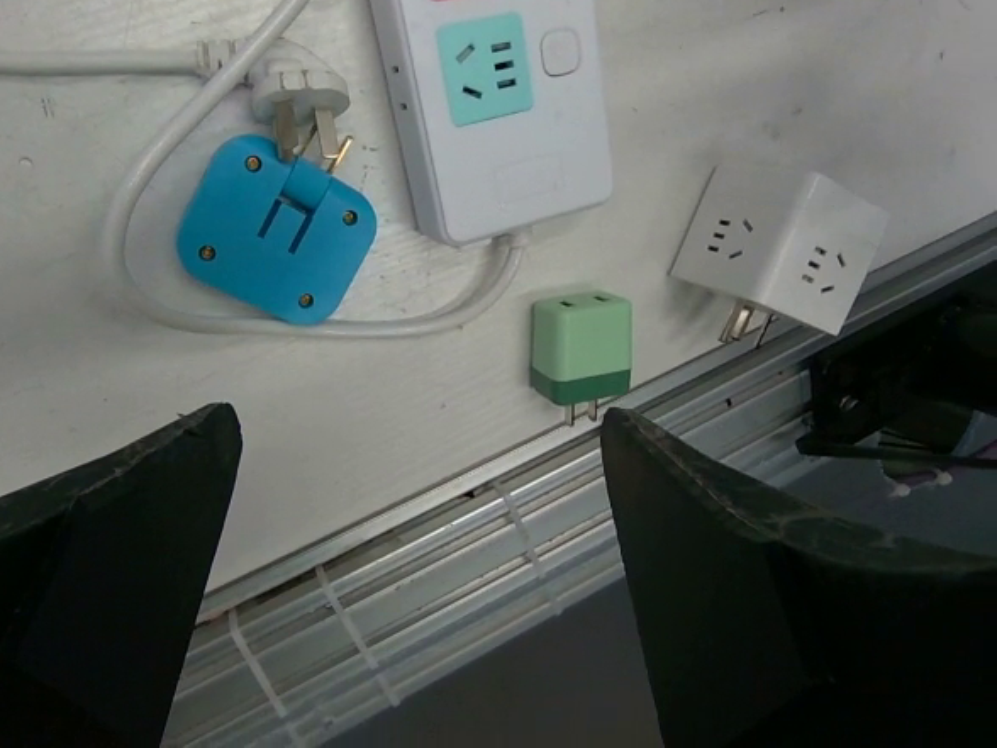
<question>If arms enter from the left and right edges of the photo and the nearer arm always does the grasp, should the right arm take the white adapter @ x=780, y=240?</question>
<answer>yes</answer>
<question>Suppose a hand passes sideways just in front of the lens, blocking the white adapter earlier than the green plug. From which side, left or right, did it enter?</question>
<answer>right</answer>
